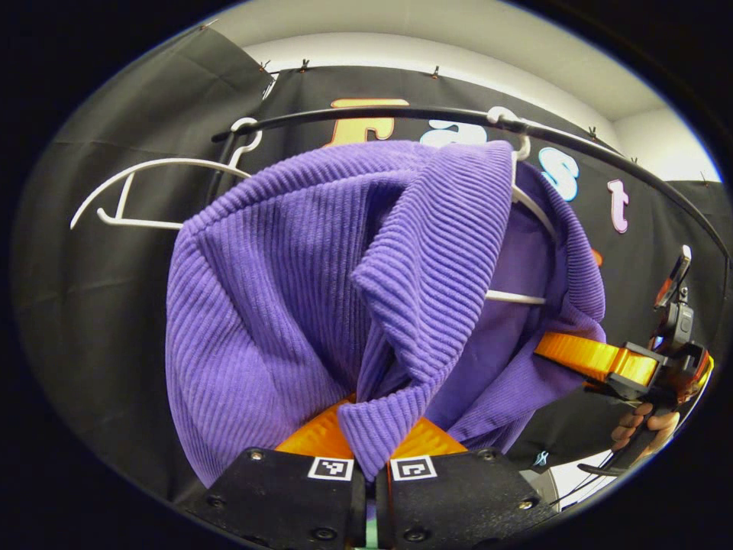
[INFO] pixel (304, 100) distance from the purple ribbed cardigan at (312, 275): 0.97 m
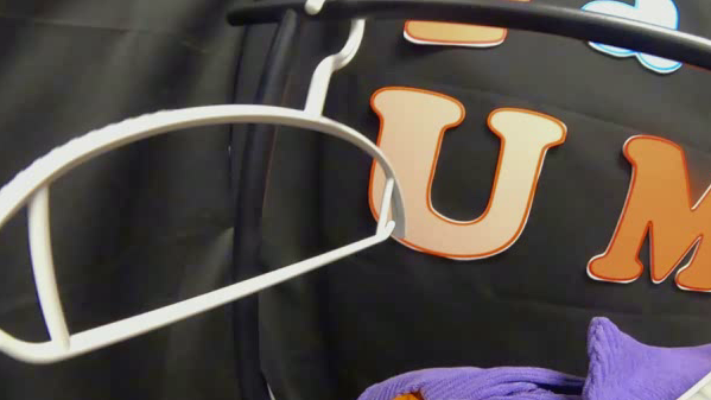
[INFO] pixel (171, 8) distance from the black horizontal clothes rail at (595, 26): 0.61 m
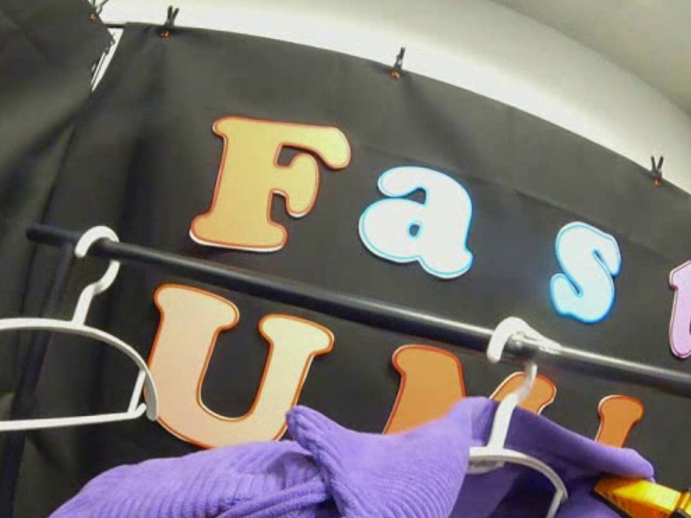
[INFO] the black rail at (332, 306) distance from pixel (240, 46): 0.91 m
